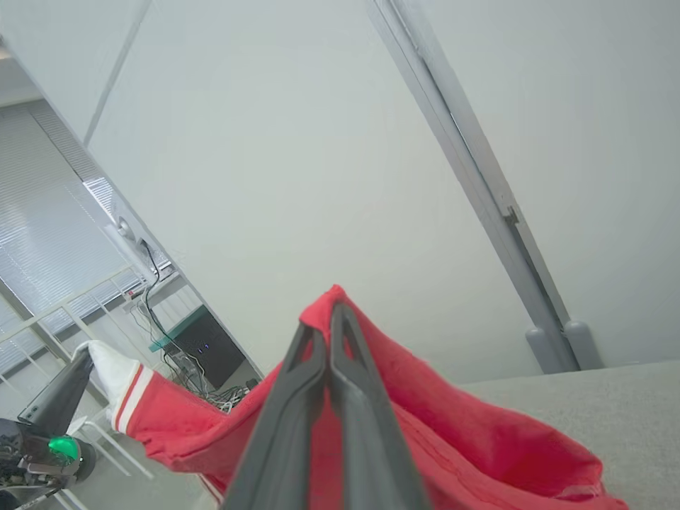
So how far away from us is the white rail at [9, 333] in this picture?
83.4in
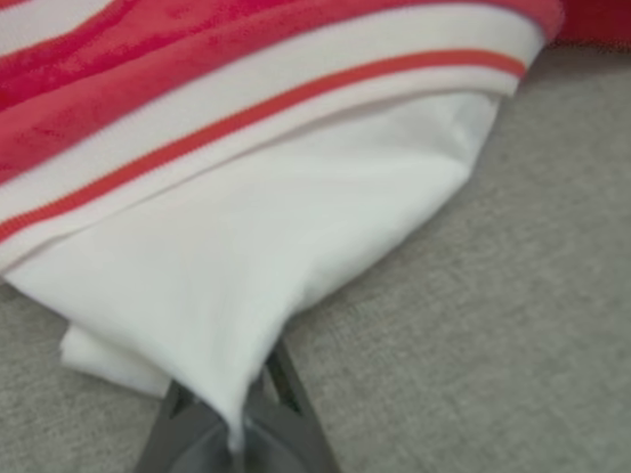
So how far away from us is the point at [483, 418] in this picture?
4.1in
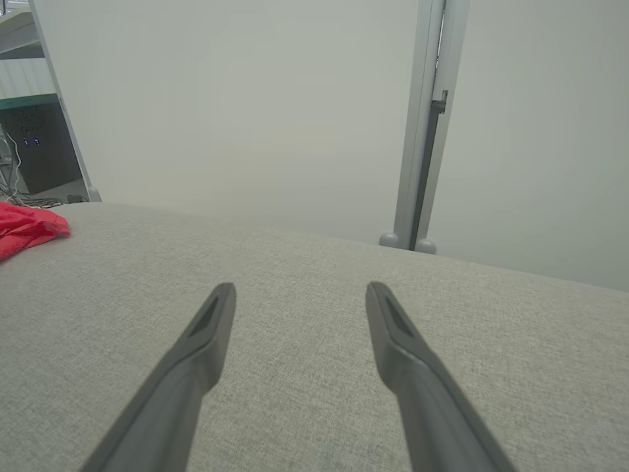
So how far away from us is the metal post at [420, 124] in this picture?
23.1in
